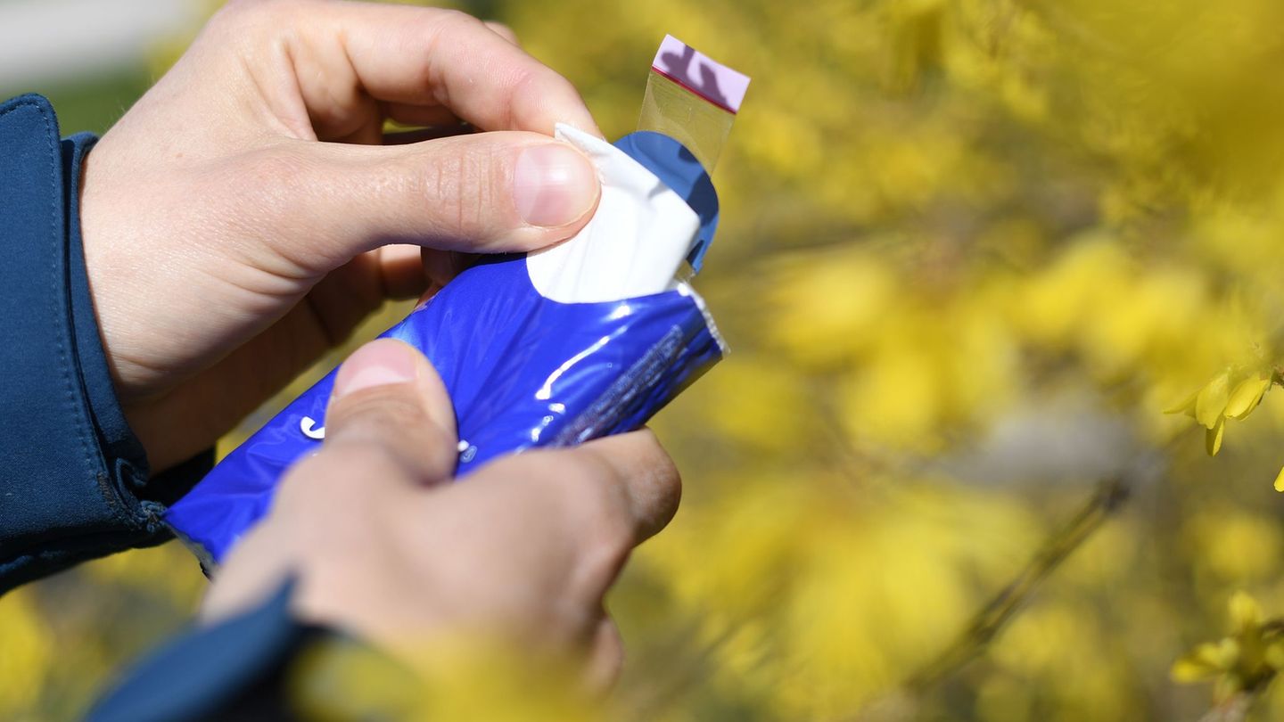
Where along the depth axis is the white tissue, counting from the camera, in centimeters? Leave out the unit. 20.9
